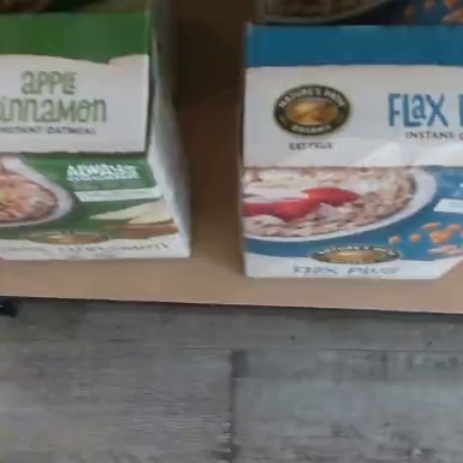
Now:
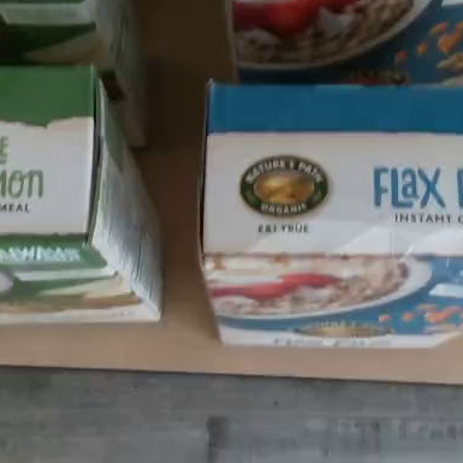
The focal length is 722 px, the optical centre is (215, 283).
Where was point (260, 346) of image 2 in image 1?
[280, 280]
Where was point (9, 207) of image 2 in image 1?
[78, 130]
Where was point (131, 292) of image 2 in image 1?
[170, 219]
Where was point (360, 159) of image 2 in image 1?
[377, 87]
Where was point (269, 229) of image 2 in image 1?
[299, 146]
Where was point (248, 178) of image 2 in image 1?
[281, 104]
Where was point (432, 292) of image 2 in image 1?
[436, 209]
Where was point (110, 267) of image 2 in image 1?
[158, 188]
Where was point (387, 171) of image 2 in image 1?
[400, 96]
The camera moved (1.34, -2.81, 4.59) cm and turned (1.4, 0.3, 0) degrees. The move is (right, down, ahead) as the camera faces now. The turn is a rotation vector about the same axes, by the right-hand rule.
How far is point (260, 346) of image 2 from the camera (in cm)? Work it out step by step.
In image 1: (280, 280)
Lens distortion: small
Without the rotation = (280, 280) rotated by (-1.4, -0.3, 0) degrees = (276, 298)
Shift in y = 298 − 346 = -48 px
Pixels from centre = 298 − 283 = 15 px
Depth = (focal length × move down − pixels from centre × move ahead) / shift = (722 × (-2.81) − 15 × 4.59) / (-48) = (-2028.82 − 68.85) / (-48) = -2097.67 / (-48) = 43.7 cm
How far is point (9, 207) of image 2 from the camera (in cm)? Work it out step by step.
In image 1: (78, 130)
Lens distortion: small
Without the rotation = (78, 130) rotated by (-1.4, -0.3, 0) degrees = (75, 148)
Shift in x = 75 − 9 = 66 px
Pixels from centre = 75 − 215 = -140 px
Depth = (focal length × move right − pixels from centre × move ahead) / shift = (722 × 1.34 − (-140) × 4.59) / 66 = (967.48 − (-642.6)) / 66 = 1610.08 / 66 = 24.4 cm
